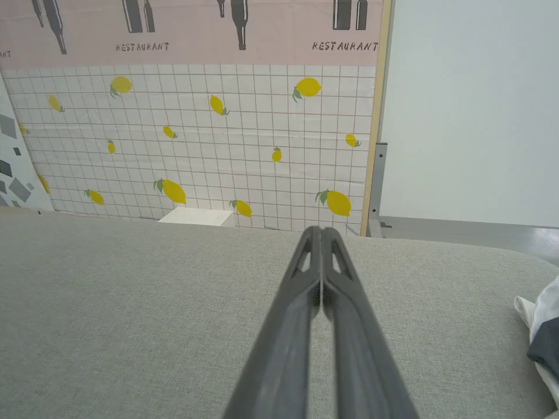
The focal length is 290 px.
### Need to know how much deeper point column 402, row 159 is than point column 555, row 299.
[a] 156.1 centimeters [b] 311.0 centimeters [c] 619.6 centimeters [d] 78.3 centimeters
d

